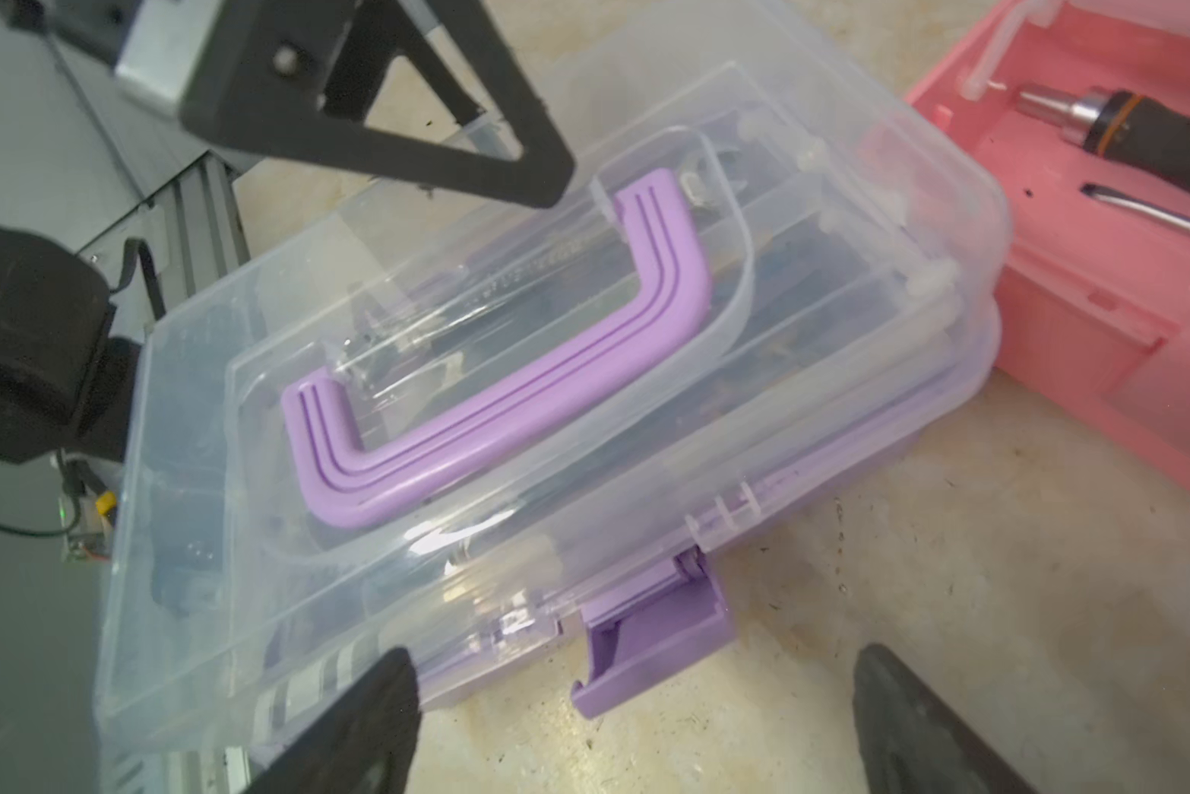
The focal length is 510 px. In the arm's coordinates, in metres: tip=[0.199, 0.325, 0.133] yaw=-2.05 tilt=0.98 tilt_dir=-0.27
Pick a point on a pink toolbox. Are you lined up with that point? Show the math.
Pink toolbox: pixel (1185, 395)
Spot straight below the gripper: (696, 644)
Error right in the picture: about 0.132 m
Error up in the picture: about 0.058 m
Picture right, in the arm's axes = (cos(yaw), sin(yaw)) = (cos(-2.05), sin(-2.05)) = (-0.461, -0.887)
Picture up, in the arm's axes = (-sin(yaw), cos(yaw)) = (0.887, -0.461)
Move = error right * picture right + error up * picture up = 0.132 * (-0.461, -0.887) + 0.058 * (0.887, -0.461) = (-0.009, -0.144) m
Goal = tip + move = (0.199, 0.325) + (-0.009, -0.144) = (0.190, 0.181) m
Length of the move = sqrt((-0.009)^2 + (-0.144)^2) = 0.144 m
Lined up (within 0.02 m)? 0.144 >= 0.02, so no
